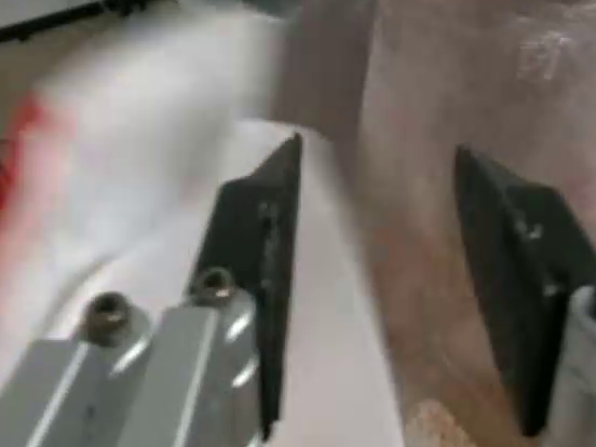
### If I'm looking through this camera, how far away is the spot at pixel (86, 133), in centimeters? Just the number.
17.9

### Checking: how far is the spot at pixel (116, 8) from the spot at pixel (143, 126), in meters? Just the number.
2.888

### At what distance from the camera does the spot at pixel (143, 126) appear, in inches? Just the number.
7.2

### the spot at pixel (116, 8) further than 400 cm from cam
no

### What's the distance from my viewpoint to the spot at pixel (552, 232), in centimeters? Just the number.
9.4

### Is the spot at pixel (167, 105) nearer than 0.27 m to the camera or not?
yes

